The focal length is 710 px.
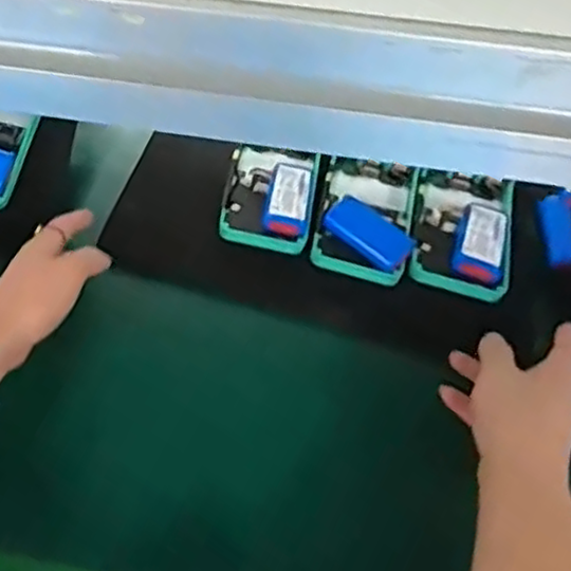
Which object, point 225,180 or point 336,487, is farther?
point 225,180

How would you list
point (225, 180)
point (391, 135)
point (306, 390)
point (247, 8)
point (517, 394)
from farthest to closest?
point (225, 180), point (306, 390), point (517, 394), point (391, 135), point (247, 8)

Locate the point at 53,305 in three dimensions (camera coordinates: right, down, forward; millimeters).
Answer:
(-152, 13, 454)

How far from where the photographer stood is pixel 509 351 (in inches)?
20.79

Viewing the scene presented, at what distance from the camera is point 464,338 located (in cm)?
57.2

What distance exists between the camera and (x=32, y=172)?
1.919 feet

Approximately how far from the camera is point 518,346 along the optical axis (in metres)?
0.543

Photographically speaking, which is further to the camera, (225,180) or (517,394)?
(225,180)

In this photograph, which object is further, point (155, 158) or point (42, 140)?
point (155, 158)

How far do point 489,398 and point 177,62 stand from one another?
14.67 inches

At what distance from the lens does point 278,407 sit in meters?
0.539

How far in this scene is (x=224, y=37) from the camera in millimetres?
165

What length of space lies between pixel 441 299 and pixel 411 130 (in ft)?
1.315

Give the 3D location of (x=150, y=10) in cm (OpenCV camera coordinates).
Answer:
(-3.2, -6.6, 15.8)

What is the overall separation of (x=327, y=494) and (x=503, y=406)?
0.124m

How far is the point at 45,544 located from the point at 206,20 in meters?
0.409

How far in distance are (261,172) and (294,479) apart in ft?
0.840

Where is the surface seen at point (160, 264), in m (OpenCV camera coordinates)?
(-0.104, -0.018, 0.581)

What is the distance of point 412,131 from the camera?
197 mm

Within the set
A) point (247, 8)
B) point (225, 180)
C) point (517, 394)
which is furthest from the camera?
point (225, 180)

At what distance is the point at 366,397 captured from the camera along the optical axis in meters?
0.547

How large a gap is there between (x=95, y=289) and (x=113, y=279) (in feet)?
0.058

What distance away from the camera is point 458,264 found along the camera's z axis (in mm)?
592
